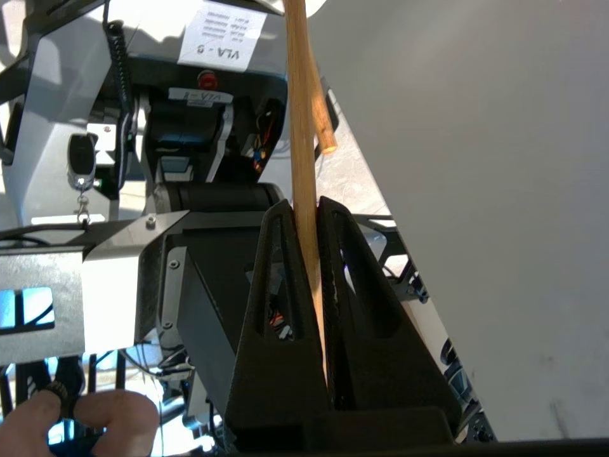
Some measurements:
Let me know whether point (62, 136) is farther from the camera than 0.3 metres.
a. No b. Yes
b.

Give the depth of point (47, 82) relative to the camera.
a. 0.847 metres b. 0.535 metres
b.

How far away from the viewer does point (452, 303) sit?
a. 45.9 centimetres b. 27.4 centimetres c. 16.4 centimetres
c.

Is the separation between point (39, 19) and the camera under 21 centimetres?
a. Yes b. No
b.

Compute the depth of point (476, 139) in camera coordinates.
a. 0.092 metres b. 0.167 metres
b.

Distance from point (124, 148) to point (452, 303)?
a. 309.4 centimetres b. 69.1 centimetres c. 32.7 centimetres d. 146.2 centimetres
b.

